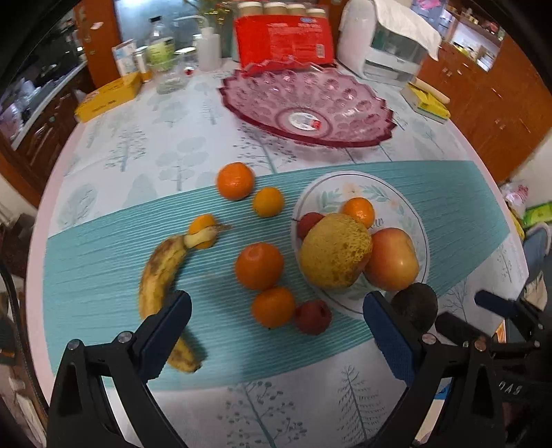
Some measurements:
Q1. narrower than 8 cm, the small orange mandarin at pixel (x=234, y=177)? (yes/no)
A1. Yes.

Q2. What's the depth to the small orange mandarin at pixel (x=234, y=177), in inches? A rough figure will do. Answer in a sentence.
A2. The small orange mandarin at pixel (x=234, y=177) sits 9 in from the camera.

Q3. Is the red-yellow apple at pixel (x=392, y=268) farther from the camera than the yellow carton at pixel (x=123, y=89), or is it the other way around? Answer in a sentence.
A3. When the red-yellow apple at pixel (x=392, y=268) and the yellow carton at pixel (x=123, y=89) are compared by camera distance, the farther is the yellow carton.

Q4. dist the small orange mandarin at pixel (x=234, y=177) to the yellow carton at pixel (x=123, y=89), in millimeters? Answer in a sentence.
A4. The distance separating the small orange mandarin at pixel (x=234, y=177) and the yellow carton at pixel (x=123, y=89) is roughly 439 mm.

